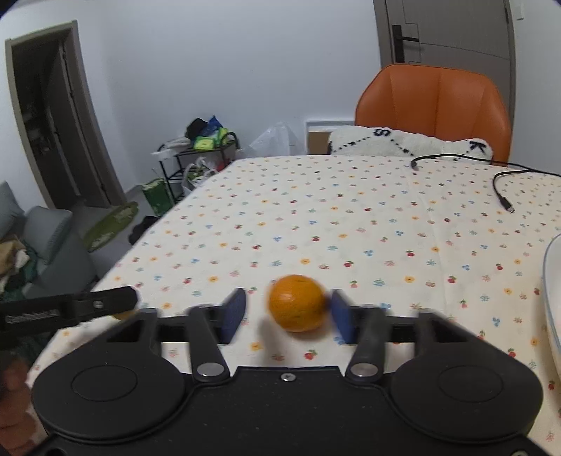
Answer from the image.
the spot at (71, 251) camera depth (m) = 1.070
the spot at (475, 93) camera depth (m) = 0.517
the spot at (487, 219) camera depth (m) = 0.230
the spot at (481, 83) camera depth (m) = 0.498
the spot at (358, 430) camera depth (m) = 0.038
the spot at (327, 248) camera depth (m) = 0.236
